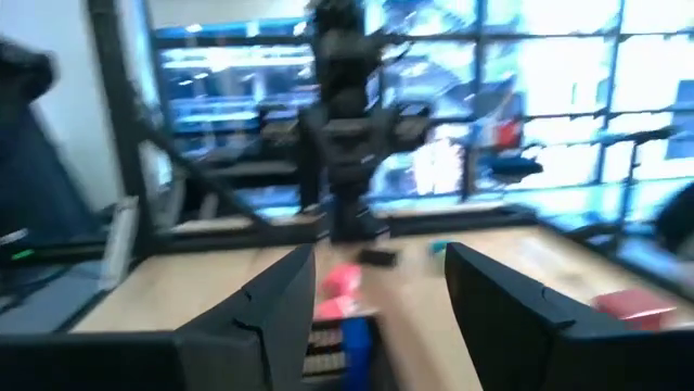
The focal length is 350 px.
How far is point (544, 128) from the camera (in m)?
3.65
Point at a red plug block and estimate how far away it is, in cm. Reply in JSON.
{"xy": [341, 284], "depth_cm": 44.1}
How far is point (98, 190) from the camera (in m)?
2.95
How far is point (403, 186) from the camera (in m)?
3.56
